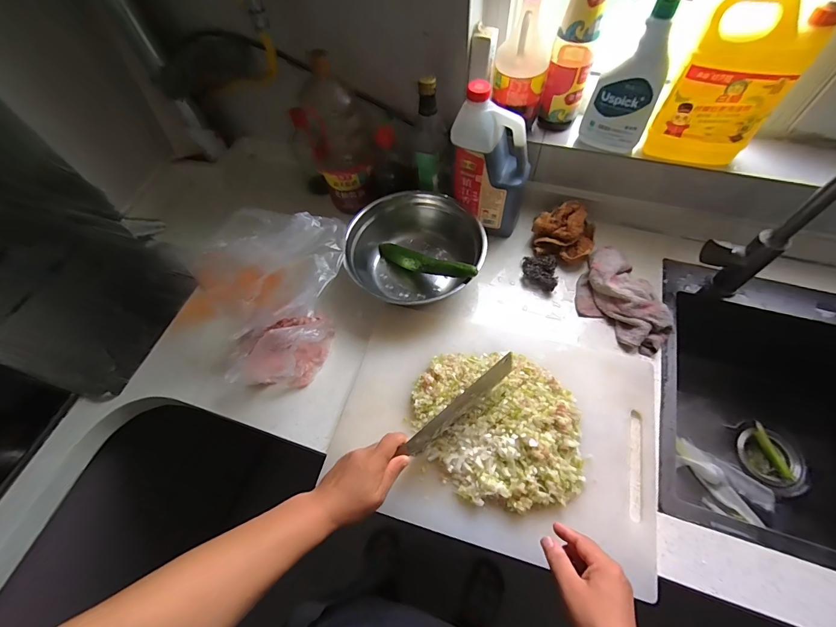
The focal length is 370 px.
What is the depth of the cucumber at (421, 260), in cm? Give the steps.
Endpoints: (378, 249), (475, 276)
Real size ≈ 18.9 cm
Apparent size = √((475 - 378)² + (276 - 249)²) = 101 px
Depth = focal length × real size / apparent size = 370 × 18.9 / 101 = 69.2 cm
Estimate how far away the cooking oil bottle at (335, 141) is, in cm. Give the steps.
Endpoints: (313, 50), (359, 210)
Real size ≈ 32.7 cm
Apparent size = √((359 - 313)² + (210 - 50)²) = 166 px
Depth = focal length × real size / apparent size = 370 × 32.7 / 166 = 72.9 cm
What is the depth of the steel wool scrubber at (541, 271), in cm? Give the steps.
Endpoints: (545, 254), (545, 293)
Real size ≈ 7.6 cm
Apparent size = 293 - 254 = 39 px
Depth = focal length × real size / apparent size = 370 × 7.6 / 39 = 72.1 cm
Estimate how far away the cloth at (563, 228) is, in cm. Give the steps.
Endpoints: (569, 200), (569, 265)
Real size ≈ 12.9 cm
Apparent size = 265 - 200 = 65 px
Depth = focal length × real size / apparent size = 370 × 12.9 / 65 = 73.4 cm
